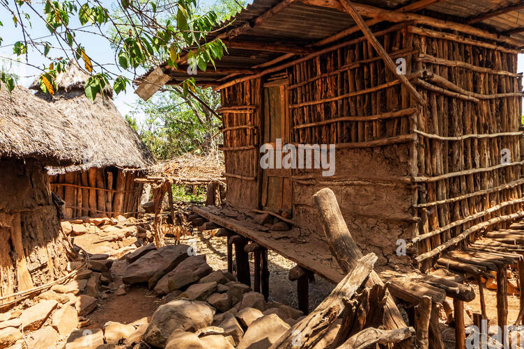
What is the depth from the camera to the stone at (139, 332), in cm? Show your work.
Edge pixels: (150, 317), (125, 343)
Physical size across the line of sight ≈ 43.0 cm
Size in the image = √((150 − 125)² + (343 − 317)²) = 36 px
Focal length ≈ 370 px
Distance from the camera = focal length × physical size ÷ size in the image = 370 × 43.0 ÷ 36 = 441.9 cm
